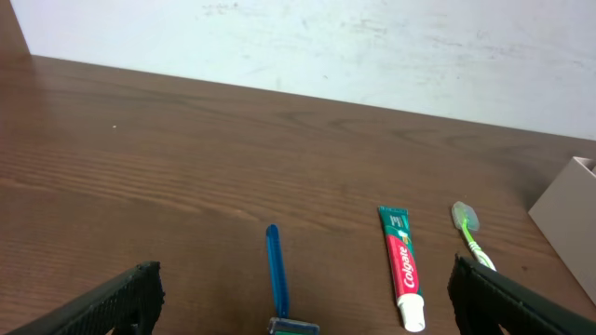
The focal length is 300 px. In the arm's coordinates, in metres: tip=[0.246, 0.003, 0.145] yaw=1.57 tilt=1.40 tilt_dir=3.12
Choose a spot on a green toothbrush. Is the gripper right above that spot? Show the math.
Green toothbrush: at (467, 221)
Where the gripper would land: below the image
Offset right in the image ≈ 0.216 m
Offset up in the image ≈ 0.190 m
Image right, in the arm's axes = (cos(yaw), sin(yaw)) = (cos(1.57), sin(1.57)) = (0.001, 1.000)
Image up, in the arm's axes = (-sin(yaw), cos(yaw)) = (-1.000, 0.001)
Move = offset right * image right + offset up * image up = 0.216 * (0.001, 1.000) + 0.190 * (-1.000, 0.001) = (-0.190, 0.216) m
Goal = tip + move = (0.246, 0.003) + (-0.190, 0.216) = (0.056, 0.219) m
Length of the move = sqrt((-0.190)^2 + 0.216^2) = 0.288 m
Lined up (within 0.02 m)? 0.288 >= 0.02, so no
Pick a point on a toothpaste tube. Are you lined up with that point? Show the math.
Toothpaste tube: at (394, 215)
Where the gripper would land: below the image
Offset right in the image ≈ 0.129 m
Offset up in the image ≈ 0.189 m
Image right, in the arm's axes = (cos(yaw), sin(yaw)) = (cos(1.57), sin(1.57)) = (0.001, 1.000)
Image up, in the arm's axes = (-sin(yaw), cos(yaw)) = (-1.000, 0.001)
Move = offset right * image right + offset up * image up = 0.129 * (0.001, 1.000) + 0.189 * (-1.000, 0.001) = (-0.189, 0.129) m
Goal = tip + move = (0.246, 0.003) + (-0.189, 0.129) = (0.057, 0.132) m
Length of the move = sqrt((-0.189)^2 + 0.129^2) = 0.229 m
Lined up (within 0.02 m)? 0.229 >= 0.02, so no
